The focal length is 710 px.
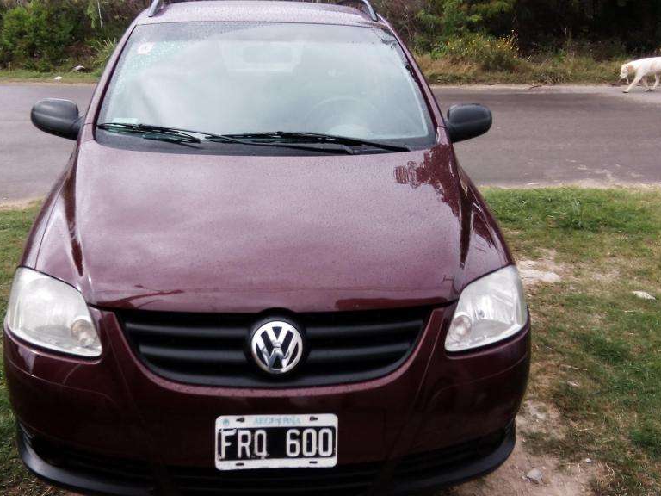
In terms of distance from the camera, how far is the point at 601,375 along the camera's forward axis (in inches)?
131

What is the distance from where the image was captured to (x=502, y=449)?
86.3 inches

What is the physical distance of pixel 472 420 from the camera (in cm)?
203

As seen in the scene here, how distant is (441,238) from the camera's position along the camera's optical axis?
87.0 inches

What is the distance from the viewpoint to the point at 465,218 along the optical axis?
237 centimetres

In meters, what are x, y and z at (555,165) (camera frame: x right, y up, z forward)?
(2.35, 0.86, 7.50)

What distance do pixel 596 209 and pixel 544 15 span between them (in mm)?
15510

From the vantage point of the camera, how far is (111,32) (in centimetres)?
1815

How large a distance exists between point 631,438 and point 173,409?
6.29ft

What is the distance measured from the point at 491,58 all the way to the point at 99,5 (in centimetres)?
1004

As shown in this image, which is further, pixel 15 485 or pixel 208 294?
pixel 15 485

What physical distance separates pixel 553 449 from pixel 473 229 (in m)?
1.03

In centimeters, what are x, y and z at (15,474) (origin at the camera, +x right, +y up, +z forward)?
(-112, -80, 246)

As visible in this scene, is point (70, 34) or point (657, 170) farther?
point (70, 34)

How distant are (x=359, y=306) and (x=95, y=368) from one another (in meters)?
0.73

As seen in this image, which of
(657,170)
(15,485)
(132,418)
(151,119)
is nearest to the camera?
(132,418)

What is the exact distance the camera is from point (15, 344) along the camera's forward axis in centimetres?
200

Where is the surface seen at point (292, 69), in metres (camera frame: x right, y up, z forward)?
(-0.18, 0.83, 3.29)

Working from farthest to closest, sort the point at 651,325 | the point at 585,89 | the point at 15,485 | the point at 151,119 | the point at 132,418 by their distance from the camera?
the point at 585,89 → the point at 651,325 → the point at 151,119 → the point at 15,485 → the point at 132,418

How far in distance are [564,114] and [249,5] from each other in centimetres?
805

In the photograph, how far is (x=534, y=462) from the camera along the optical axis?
8.86ft

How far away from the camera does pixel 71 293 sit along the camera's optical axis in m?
1.95

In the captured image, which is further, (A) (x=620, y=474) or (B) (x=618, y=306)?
(B) (x=618, y=306)
